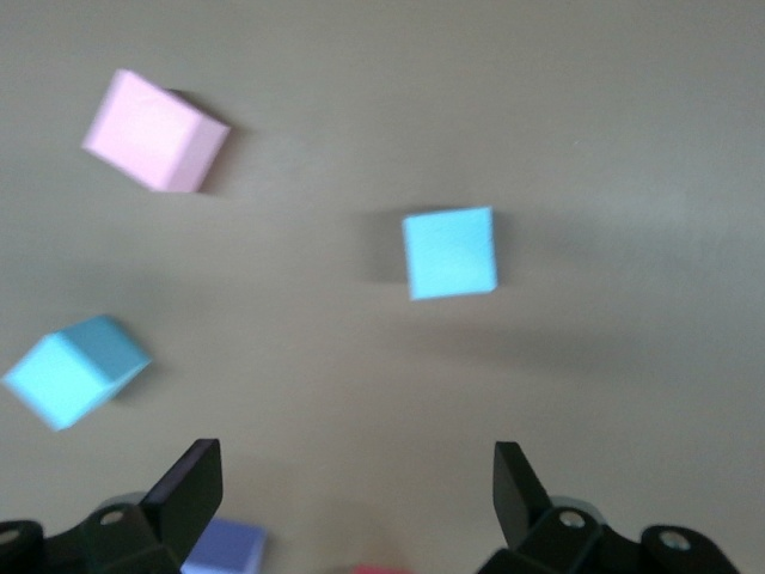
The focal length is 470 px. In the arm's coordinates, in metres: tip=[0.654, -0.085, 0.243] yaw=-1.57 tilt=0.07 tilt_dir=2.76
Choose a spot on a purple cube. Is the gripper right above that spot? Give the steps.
Purple cube: pixel (230, 547)
Where the gripper would land: (382, 319)
Offset right in the picture ≈ -0.143 m
Offset up in the picture ≈ -0.209 m
Picture right, in the arm's axes = (cos(yaw), sin(yaw)) = (cos(-1.57), sin(-1.57)) = (0.001, -1.000)
Picture up, in the arm's axes = (-sin(yaw), cos(yaw)) = (1.000, 0.001)
Move = offset right · picture right + offset up · picture up = -0.143 · (0.001, -1.000) + (-0.209) · (1.000, 0.001) = (-0.209, 0.143) m
Goal = tip + move = (0.654, -0.085) + (-0.209, 0.143) = (0.445, 0.058) m
Distance to move = √((-0.209)² + 0.143²) = 0.253 m
Lined up (within 0.02 m)? 0.253 ≥ 0.02, so no
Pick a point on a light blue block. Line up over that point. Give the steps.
Light blue block: pixel (450, 244)
Where the gripper would land: (382, 319)
Offset right in the picture ≈ 0.052 m
Offset up in the picture ≈ 0.068 m
Picture right, in the arm's axes = (cos(yaw), sin(yaw)) = (cos(-1.57), sin(-1.57)) = (0.001, -1.000)
Picture up, in the arm's axes = (-sin(yaw), cos(yaw)) = (1.000, 0.001)
Move = offset right · picture right + offset up · picture up = 0.052 · (0.001, -1.000) + 0.068 · (1.000, 0.001) = (0.068, -0.052) m
Goal = tip + move = (0.654, -0.085) + (0.068, -0.052) = (0.722, -0.137) m
Distance to move = √(0.068² + (-0.052)²) = 0.086 m
Lined up before the move (within 0.02 m)? 0.086 ≥ 0.02, so no
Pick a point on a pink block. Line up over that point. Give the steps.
Pink block: pixel (147, 132)
Where the gripper would land: (382, 319)
Offset right in the picture ≈ -0.161 m
Offset up in the picture ≈ 0.151 m
Picture right, in the arm's axes = (cos(yaw), sin(yaw)) = (cos(-1.57), sin(-1.57)) = (0.001, -1.000)
Picture up, in the arm's axes = (-sin(yaw), cos(yaw)) = (1.000, 0.001)
Move = offset right · picture right + offset up · picture up = -0.161 · (0.001, -1.000) + 0.151 · (1.000, 0.001) = (0.151, 0.161) m
Goal = tip + move = (0.654, -0.085) + (0.151, 0.161) = (0.805, 0.076) m
Distance to move = √(0.151² + 0.161²) = 0.221 m
Lined up before the move (within 0.02 m)? 0.221 ≥ 0.02, so no
